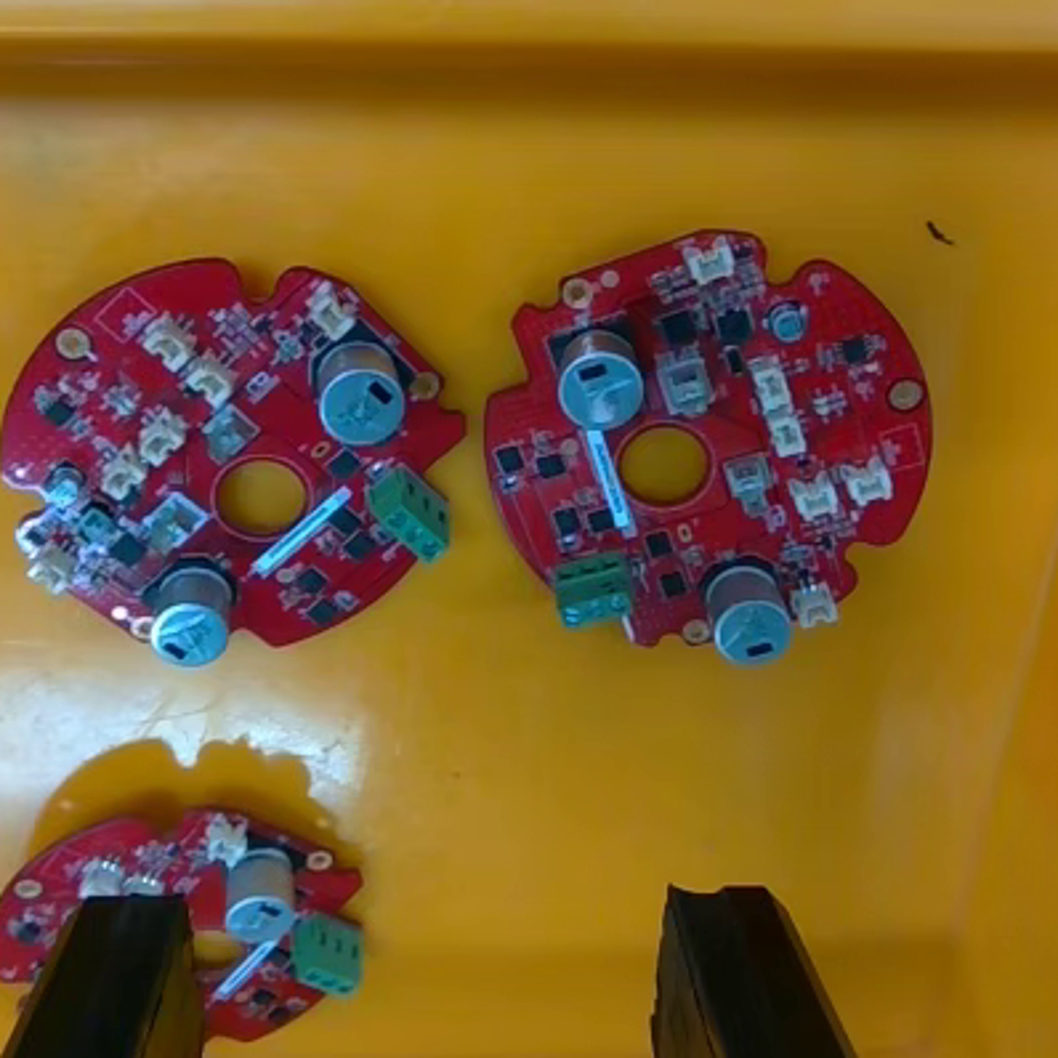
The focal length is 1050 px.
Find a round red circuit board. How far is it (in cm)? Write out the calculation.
Location: (147, 400)
Edges: (0, 438), (428, 463)
Size in the image = √((428 − 0)² + (463 − 438)²) = 429 px
Physical size ≈ 8.7 cm
Depth = focal length × physical size ÷ size in the image = 1050 × 8.7 ÷ 429 = 21.3 cm
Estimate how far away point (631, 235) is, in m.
0.212
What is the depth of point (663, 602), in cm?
23.5
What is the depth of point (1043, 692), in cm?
24.7
